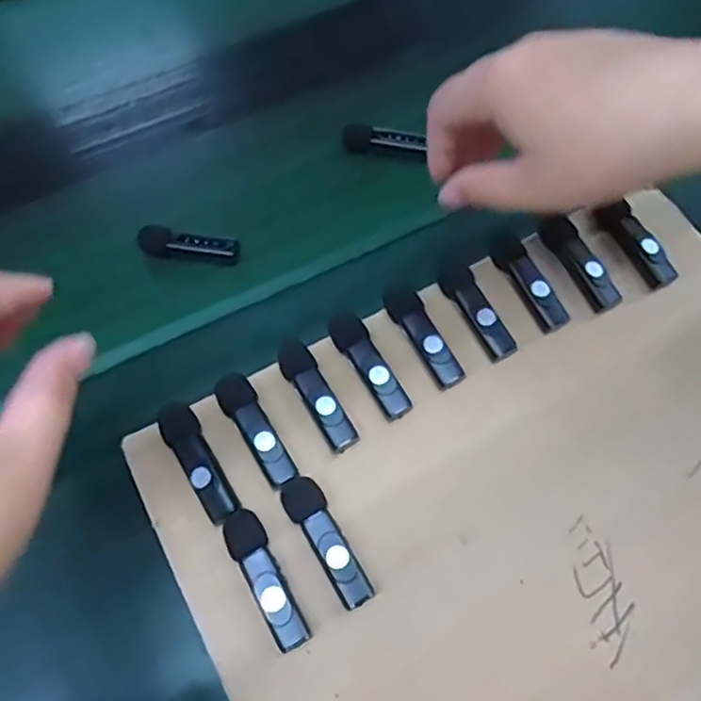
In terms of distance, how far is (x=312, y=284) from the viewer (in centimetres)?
42.0

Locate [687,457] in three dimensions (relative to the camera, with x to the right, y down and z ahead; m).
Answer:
(0.171, 0.054, 0.331)

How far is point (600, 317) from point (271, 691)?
25.7cm

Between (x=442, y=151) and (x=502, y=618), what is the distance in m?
0.224

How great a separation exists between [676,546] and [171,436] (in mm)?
254

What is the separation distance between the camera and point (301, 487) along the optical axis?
319mm

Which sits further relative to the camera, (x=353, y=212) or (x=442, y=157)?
(x=353, y=212)

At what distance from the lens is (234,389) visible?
34.1 cm

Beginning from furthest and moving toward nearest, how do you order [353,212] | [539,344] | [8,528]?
1. [353,212]
2. [539,344]
3. [8,528]

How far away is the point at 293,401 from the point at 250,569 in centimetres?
8.5

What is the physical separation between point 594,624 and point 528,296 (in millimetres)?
169

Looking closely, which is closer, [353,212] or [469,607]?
[469,607]

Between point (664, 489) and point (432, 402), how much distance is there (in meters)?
0.123

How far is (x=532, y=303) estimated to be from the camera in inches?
14.26

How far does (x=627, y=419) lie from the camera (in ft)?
1.127

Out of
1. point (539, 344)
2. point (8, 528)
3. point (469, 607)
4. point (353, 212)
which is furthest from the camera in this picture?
point (353, 212)

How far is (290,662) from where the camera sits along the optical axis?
0.294 meters

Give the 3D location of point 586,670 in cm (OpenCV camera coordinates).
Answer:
(10.6, 14.3, 29.2)

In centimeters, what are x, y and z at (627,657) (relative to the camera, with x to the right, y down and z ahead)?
(12.5, 13.8, 29.3)

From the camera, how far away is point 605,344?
0.363 m

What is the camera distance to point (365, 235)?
0.428m

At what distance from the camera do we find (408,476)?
0.327m

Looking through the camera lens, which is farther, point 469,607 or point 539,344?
point 539,344
